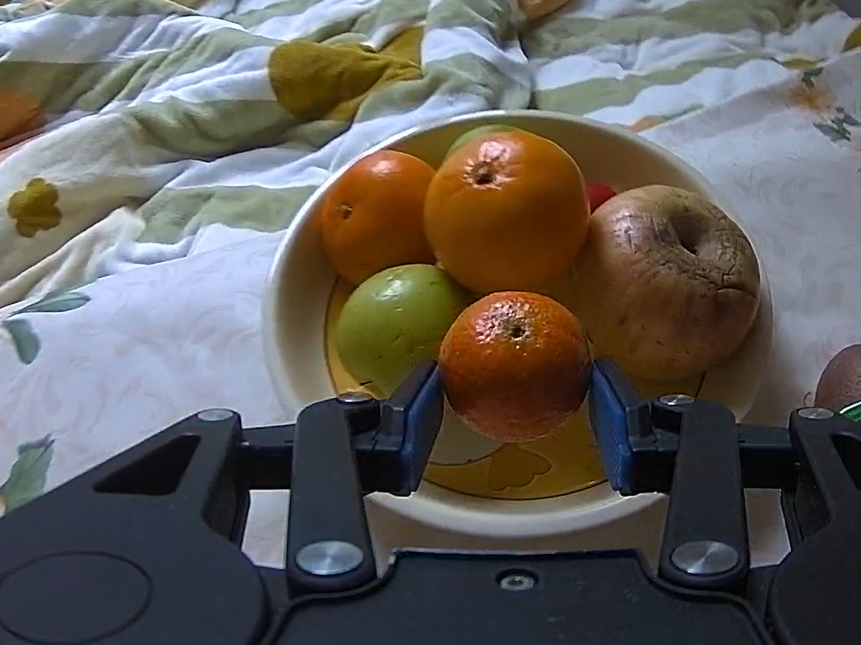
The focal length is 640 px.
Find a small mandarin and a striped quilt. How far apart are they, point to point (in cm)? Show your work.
Small mandarin: pixel (514, 364), depth ≈ 12.3 cm
Striped quilt: pixel (262, 43), depth ≈ 63.2 cm
Difference across the image ≈ 35.9 cm
Depth difference = 63.2 - 12.3 = 50.9 cm
Total distance = sqrt(difference across the image^2 + depth difference^2) = sqrt(35.9^2 + 50.9^2) = 62.3 cm
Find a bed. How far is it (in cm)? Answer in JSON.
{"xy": [816, 164], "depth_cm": 32.7}
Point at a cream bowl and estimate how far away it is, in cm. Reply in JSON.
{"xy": [286, 307], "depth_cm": 23.4}
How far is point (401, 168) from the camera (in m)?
0.245
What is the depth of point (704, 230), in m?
0.220
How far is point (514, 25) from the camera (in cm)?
71.6
